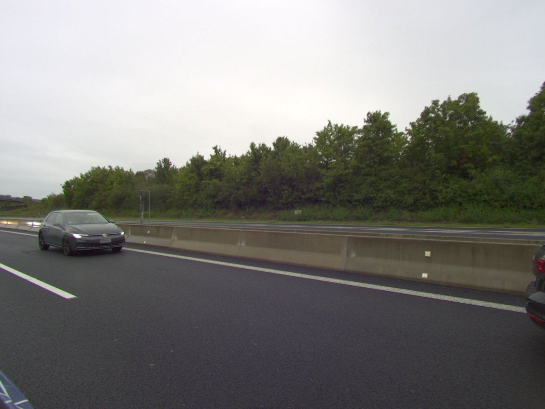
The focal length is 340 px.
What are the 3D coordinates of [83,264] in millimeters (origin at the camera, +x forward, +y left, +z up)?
(11073, 6254, -1916)

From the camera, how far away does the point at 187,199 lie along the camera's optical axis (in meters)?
52.5

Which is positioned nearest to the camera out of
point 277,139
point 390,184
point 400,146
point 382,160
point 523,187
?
point 523,187

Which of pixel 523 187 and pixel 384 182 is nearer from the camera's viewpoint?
pixel 523 187

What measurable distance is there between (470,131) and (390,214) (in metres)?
14.6

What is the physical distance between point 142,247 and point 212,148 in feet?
139

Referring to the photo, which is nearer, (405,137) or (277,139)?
(405,137)

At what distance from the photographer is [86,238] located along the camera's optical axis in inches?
438

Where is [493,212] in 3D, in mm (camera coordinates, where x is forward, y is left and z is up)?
(29327, -18728, -673)

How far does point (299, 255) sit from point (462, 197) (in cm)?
2822

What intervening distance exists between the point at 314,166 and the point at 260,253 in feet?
112

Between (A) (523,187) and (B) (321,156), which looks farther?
(B) (321,156)

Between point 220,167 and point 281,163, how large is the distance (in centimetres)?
1393

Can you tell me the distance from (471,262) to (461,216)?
2761cm

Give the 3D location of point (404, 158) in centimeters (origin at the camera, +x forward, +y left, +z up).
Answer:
(3918, -1499, 511)

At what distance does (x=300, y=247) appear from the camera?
342 inches

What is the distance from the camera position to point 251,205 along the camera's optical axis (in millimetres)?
46451

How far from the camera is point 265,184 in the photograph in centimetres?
4527

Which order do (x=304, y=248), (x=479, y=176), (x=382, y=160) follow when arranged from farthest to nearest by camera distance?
(x=382, y=160) > (x=479, y=176) > (x=304, y=248)

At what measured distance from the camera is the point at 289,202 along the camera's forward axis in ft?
137

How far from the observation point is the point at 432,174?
33666 millimetres

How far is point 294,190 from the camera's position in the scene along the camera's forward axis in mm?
47096

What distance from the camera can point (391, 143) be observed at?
1588 inches
